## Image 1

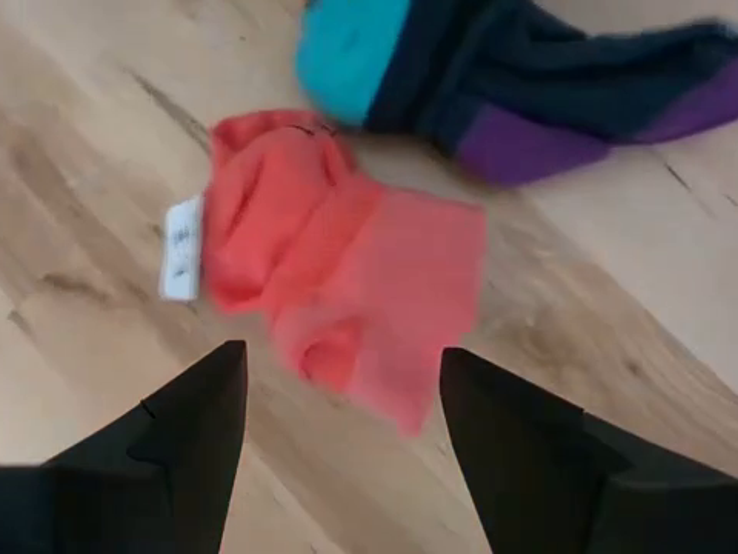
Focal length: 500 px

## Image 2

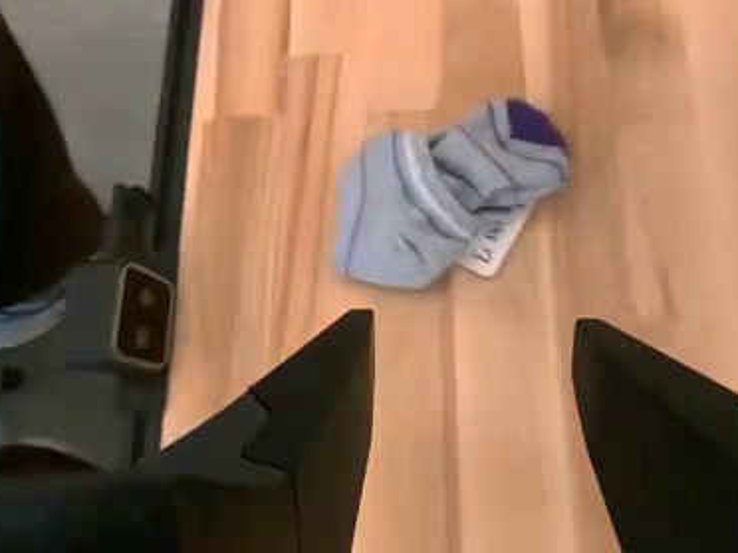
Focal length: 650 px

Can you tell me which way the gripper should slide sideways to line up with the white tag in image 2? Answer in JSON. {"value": "right"}
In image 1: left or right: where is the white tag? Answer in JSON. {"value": "left"}
